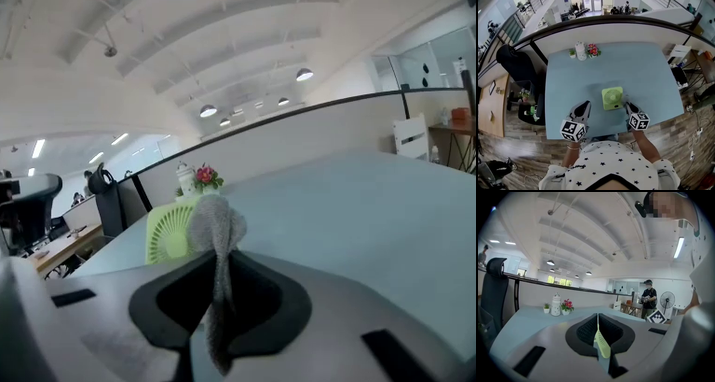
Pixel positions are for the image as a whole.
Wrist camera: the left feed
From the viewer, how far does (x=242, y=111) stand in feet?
17.960

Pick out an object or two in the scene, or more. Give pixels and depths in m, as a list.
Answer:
- grey cloth (215, 227): 0.106 m
- fan (169, 231): 0.187 m

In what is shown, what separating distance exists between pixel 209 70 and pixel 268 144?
13.869 feet

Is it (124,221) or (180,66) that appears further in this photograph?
(180,66)

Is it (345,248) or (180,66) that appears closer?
(345,248)

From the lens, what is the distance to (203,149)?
68.4cm

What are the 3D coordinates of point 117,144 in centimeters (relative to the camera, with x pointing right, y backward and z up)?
(-441.2, -391.7, 160.5)

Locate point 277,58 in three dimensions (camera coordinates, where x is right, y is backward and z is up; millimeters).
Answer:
(1369, -3403, 4248)

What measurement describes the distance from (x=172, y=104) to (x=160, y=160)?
4717 mm

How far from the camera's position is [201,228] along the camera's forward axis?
0.361 ft

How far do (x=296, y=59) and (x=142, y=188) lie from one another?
596.7cm

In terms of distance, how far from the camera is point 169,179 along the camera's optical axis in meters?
0.754

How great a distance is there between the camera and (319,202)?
309 millimetres

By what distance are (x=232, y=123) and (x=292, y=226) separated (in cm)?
622.5

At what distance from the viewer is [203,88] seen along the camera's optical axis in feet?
12.953

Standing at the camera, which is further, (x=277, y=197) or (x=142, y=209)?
(x=142, y=209)

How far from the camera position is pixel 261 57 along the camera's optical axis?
10.582ft

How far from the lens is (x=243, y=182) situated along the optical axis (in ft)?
2.199
